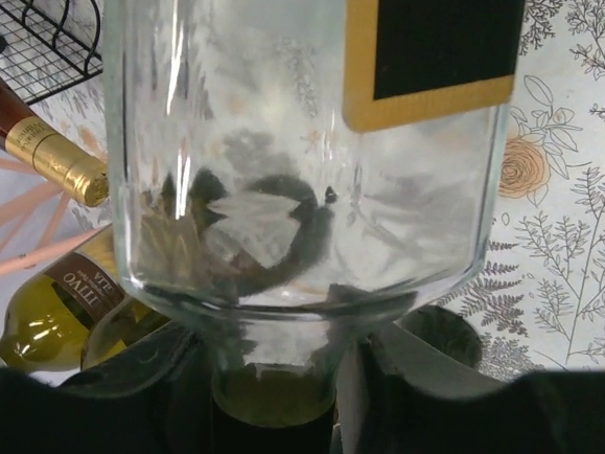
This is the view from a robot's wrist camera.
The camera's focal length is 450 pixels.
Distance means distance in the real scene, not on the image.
point-to-point distance the point at (275, 131)–the point at (21, 46) ... 53.1 centimetres
the point at (525, 314) range from camera ... 32.3 centimetres
the point at (564, 202) camera range ... 26.4 centimetres
